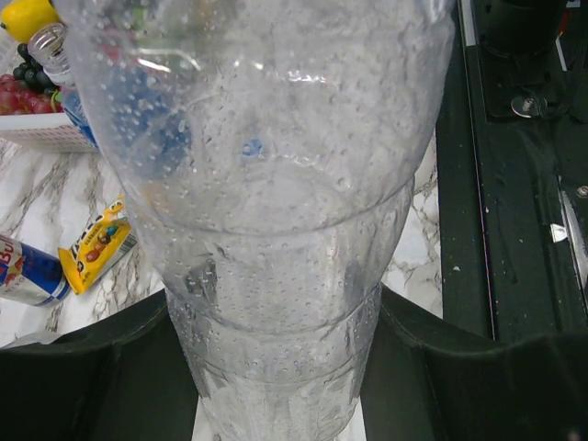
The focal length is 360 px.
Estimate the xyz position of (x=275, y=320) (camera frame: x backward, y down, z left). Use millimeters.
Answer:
(-66, 17, 4)

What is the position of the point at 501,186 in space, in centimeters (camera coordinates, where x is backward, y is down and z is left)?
(-32.1, -3.5, -18.4)

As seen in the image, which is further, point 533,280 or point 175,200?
point 533,280

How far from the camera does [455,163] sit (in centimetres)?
34.6

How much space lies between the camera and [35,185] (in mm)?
472

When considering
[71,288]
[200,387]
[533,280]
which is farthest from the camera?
[71,288]

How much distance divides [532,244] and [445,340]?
275mm

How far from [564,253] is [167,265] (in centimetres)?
32.2

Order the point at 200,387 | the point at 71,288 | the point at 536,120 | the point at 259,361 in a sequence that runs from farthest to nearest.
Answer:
the point at 71,288 > the point at 536,120 > the point at 200,387 > the point at 259,361

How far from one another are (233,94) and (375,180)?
0.083 ft

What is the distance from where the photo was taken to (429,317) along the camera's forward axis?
9.0 cm

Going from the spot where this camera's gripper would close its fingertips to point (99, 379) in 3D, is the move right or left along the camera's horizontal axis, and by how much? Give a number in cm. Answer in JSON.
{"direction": "left", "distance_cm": 2.7}

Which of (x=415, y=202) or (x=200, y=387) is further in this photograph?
(x=415, y=202)

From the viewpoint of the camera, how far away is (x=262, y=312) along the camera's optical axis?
0.065m

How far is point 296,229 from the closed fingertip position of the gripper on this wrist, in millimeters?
96

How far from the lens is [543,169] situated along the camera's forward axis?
316mm

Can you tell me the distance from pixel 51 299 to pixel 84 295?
0.100 ft

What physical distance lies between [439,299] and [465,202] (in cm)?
9.7

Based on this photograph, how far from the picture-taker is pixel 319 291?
63mm

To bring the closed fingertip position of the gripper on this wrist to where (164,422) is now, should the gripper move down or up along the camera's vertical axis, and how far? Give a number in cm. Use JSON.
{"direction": "down", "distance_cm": 3.1}

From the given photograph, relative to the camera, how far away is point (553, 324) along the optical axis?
263mm

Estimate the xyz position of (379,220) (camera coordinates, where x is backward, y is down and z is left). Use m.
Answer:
(-0.064, -0.001, -0.015)

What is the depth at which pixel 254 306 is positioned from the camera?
0.064 meters

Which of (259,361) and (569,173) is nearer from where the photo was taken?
(259,361)

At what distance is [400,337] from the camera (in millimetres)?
75

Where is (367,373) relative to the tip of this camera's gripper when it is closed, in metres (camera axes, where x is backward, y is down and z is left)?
(0.046, 0.024, -0.027)

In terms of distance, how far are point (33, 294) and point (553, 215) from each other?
1.583 feet
